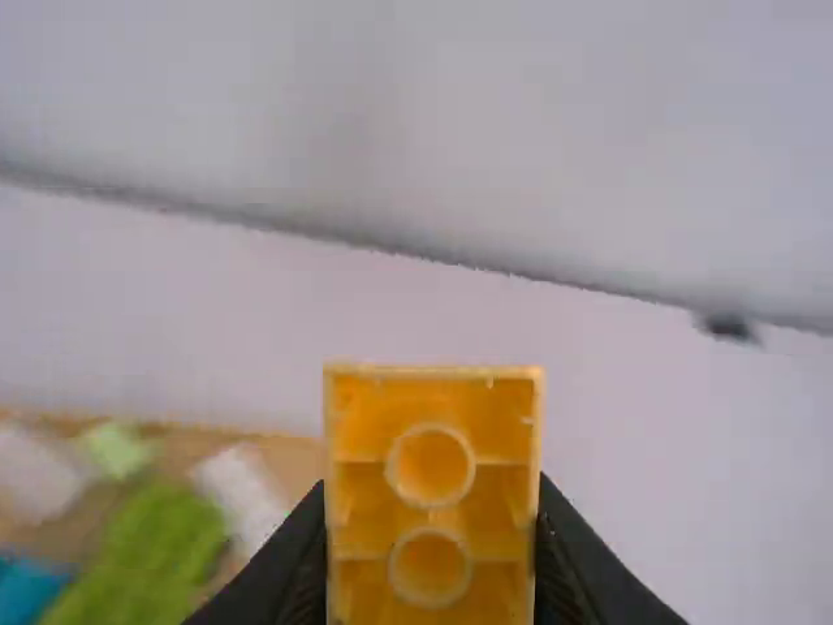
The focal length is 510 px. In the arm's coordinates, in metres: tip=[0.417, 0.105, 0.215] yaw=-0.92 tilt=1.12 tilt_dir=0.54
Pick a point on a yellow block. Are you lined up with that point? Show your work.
Yellow block: pixel (430, 391)
Going straight down, the gripper lands at: (430, 502)
Gap right in the image ~ -0.007 m
Gap up in the image ~ 0.005 m
Image right, in the arm's axes = (cos(yaw), sin(yaw)) = (cos(-0.92), sin(-0.92)) = (0.606, -0.796)
Image up, in the arm's axes = (-sin(yaw), cos(yaw)) = (0.796, 0.606)
Move = gap right * image right + gap up * image up = -0.007 * (0.606, -0.796) + 0.005 * (0.796, 0.606) = (0.000, 0.009) m
Target = tip + move = (0.417, 0.105) + (0.000, 0.009) = (0.417, 0.114) m
Length of the move = sqrt(0.000**2 + 0.009**2) = 0.009 m
Lined up (within 0.02 m)? 0.009 < 0.02, so yes
